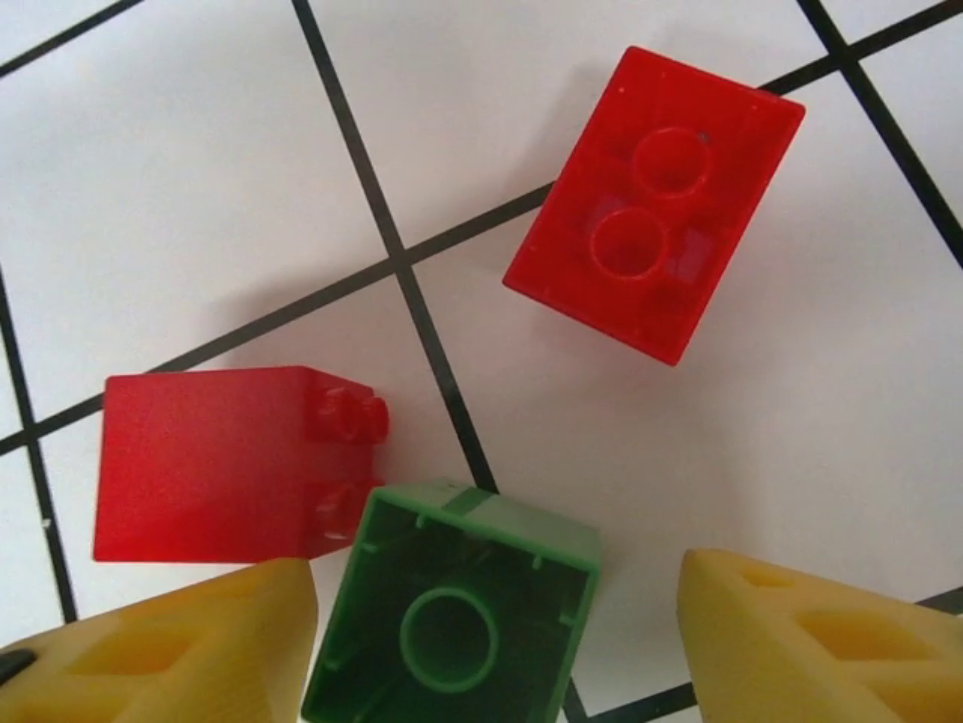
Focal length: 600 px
1. Where would you grab the studs-up red brick at 655,204, its right or left side, to pull it in toward the middle of the image?
left
2. If a banner gradually covered the image from the top down, which of the green brick at 459,603 or the studs-up red brick at 655,204 would be hidden first?
the studs-up red brick
3. To drag the green brick at 459,603 away from the studs-up red brick at 655,204, should I pull it leftward in the picture?
yes
